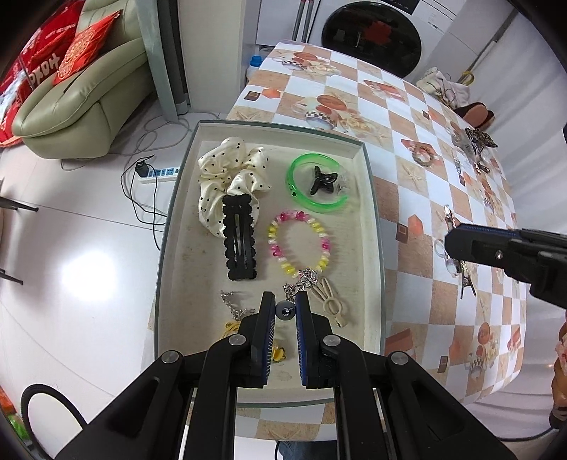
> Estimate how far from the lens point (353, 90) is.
The distance from the camera to point (353, 90) is 0.341 m.
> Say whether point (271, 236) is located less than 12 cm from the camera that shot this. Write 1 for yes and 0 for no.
0
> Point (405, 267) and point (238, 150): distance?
As the crow flies, point (405, 267) to point (238, 150) is 0.241 m.
